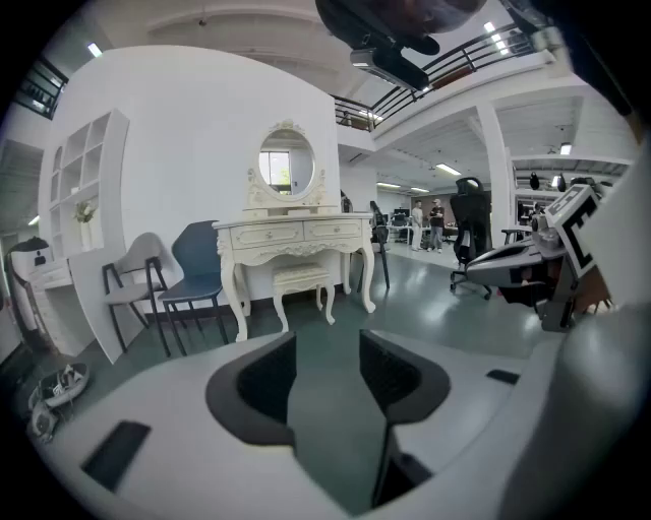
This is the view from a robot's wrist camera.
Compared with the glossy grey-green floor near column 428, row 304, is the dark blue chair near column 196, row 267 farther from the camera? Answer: No
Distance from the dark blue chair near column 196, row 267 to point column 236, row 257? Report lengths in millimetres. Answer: About 440 mm
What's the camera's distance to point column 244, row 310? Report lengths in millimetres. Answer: About 1067 mm
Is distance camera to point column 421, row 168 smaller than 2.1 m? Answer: No
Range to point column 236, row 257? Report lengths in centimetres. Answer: About 68.4 cm
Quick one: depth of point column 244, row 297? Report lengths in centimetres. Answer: About 105.1 cm
